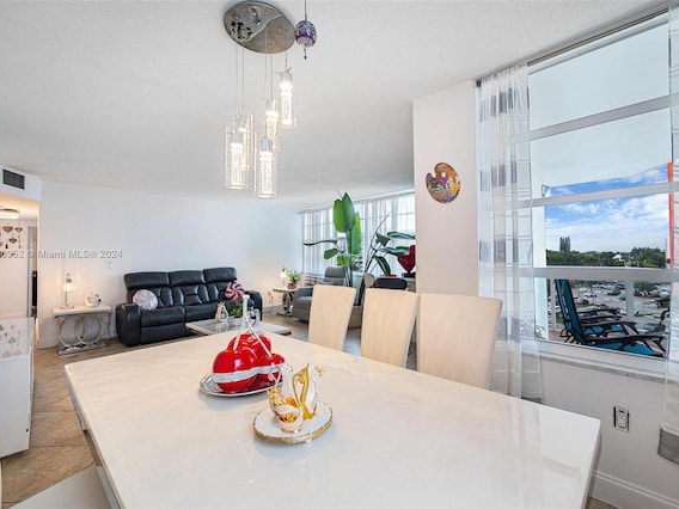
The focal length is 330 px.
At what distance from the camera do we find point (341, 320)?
206 cm

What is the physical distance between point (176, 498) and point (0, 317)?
8.47m

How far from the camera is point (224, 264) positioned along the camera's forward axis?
6849mm

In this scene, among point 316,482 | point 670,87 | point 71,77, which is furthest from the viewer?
point 71,77

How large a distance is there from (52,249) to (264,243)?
353 cm

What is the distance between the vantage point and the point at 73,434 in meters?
2.53

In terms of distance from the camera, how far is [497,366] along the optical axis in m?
1.98

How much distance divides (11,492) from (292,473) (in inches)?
88.2

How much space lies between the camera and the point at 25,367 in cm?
224

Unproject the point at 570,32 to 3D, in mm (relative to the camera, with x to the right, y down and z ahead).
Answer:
(1185, -1132, 1652)

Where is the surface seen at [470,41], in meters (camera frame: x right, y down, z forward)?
(0.69, -1.11, 1.71)

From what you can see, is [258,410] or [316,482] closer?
[316,482]

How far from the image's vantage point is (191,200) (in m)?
6.35

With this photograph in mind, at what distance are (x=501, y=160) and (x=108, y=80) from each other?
2490 millimetres

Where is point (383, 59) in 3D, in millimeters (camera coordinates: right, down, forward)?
(252, -1106, 1871)

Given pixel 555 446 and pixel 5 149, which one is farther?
pixel 5 149

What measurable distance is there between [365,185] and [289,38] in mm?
3595

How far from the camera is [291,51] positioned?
183 cm

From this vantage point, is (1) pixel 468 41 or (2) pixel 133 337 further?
(2) pixel 133 337

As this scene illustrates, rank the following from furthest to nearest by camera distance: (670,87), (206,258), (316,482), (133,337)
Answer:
(206,258)
(133,337)
(670,87)
(316,482)

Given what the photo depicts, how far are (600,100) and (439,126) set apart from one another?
3.04 ft

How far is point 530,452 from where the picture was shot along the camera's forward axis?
2.68 feet

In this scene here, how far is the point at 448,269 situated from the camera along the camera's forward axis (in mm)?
2271
